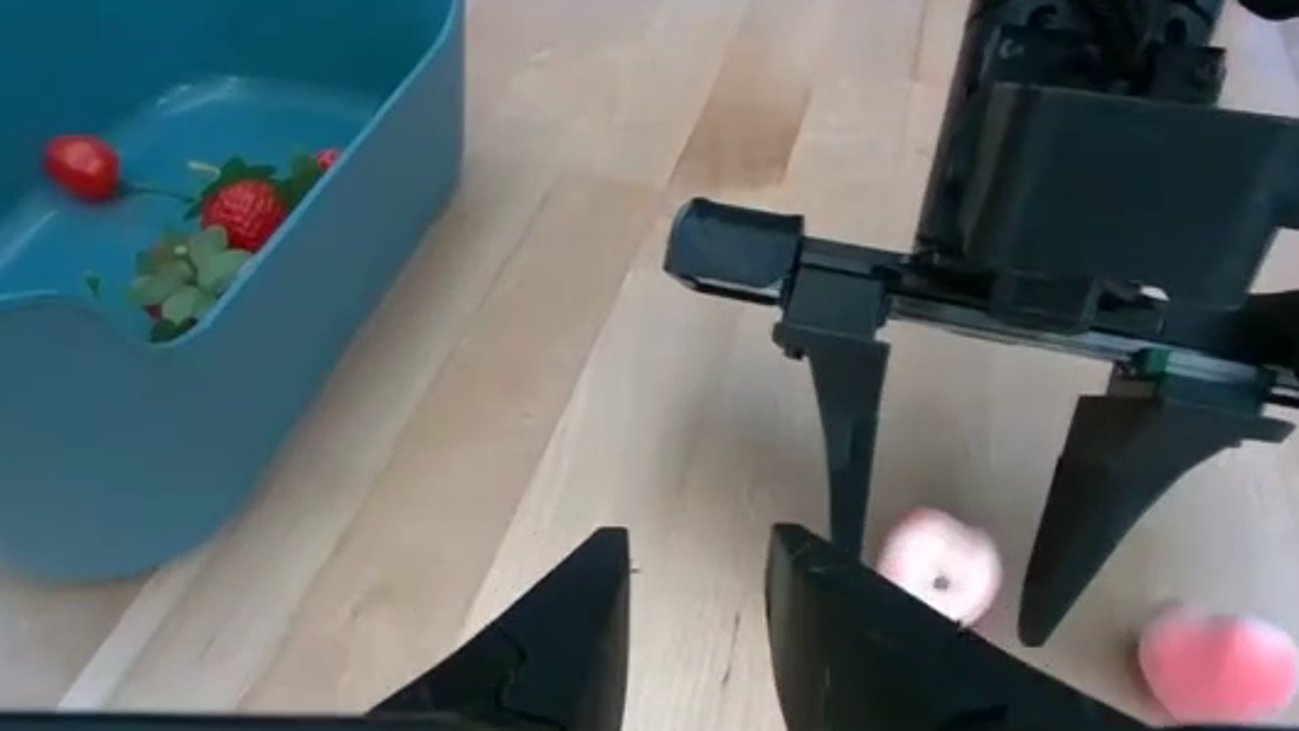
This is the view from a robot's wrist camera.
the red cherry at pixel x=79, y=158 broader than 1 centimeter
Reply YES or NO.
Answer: YES
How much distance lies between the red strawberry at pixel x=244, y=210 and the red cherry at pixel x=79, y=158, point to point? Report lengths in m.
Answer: Looks like 0.090 meters.
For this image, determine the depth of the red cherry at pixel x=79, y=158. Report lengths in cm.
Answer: I'd say 31.5 centimeters.
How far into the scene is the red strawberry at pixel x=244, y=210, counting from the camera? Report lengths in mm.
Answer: Its depth is about 286 millimeters.
